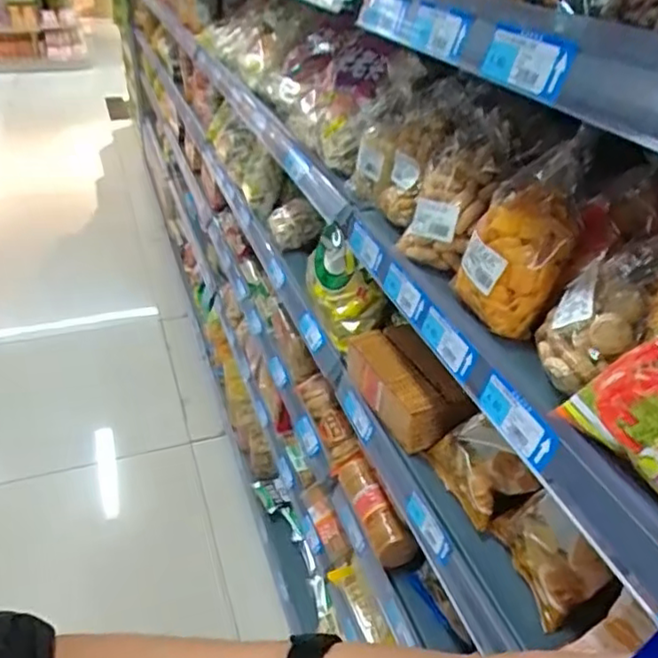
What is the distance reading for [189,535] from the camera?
2151 millimetres

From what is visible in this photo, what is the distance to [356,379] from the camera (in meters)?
0.964

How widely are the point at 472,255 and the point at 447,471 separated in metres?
0.318

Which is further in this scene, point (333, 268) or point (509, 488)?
point (333, 268)

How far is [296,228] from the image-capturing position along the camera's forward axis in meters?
1.322

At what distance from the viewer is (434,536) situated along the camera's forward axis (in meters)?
0.766

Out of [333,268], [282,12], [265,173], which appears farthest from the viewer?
[265,173]

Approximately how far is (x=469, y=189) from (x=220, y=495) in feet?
5.496

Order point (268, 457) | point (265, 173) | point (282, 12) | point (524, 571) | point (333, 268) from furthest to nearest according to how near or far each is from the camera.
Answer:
point (268, 457) → point (265, 173) → point (282, 12) → point (333, 268) → point (524, 571)

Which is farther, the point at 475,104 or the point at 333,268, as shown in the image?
the point at 333,268

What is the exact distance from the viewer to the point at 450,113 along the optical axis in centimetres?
74.9

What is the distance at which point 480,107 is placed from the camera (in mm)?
769

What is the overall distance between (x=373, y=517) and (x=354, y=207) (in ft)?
1.641

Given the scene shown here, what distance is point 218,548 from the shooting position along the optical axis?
2.116m

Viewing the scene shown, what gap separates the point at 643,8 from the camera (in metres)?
0.462

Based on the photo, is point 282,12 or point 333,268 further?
point 282,12

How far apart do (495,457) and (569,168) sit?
0.349m

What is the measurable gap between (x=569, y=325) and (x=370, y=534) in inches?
23.94

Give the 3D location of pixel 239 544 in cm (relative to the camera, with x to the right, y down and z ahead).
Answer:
(-29.6, 71.8, 209.1)

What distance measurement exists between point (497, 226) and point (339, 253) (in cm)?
50.9

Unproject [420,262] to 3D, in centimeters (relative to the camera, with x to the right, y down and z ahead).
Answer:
(10.6, -7.8, 72.8)

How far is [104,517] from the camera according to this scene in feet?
6.997

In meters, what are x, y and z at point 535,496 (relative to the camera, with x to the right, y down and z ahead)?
(0.237, 0.193, 0.724)
